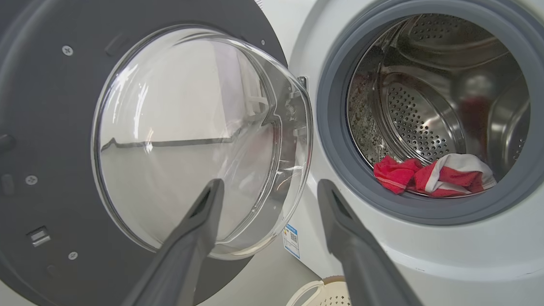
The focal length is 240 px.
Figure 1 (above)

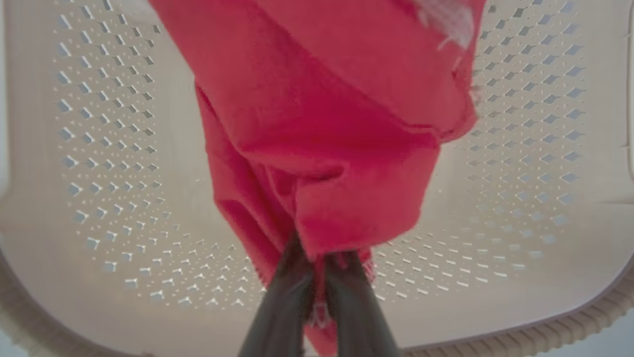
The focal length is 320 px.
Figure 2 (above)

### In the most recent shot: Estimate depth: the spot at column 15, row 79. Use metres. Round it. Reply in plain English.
Depth: 0.14 m.

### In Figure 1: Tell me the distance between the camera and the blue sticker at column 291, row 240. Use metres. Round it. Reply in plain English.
Roughly 0.67 m from the viewpoint.

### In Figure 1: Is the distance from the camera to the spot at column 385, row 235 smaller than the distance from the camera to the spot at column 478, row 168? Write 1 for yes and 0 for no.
0

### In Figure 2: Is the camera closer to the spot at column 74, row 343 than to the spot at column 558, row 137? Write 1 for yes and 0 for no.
1

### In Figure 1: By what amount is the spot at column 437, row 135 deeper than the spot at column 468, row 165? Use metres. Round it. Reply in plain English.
0.26 m.

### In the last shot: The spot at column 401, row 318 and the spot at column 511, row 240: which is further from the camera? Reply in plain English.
It's the spot at column 511, row 240.

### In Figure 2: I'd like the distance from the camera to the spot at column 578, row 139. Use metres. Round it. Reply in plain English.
Somewhere near 0.16 m.

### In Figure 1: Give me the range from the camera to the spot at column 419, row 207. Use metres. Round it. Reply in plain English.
The camera is 0.37 m from the spot at column 419, row 207.

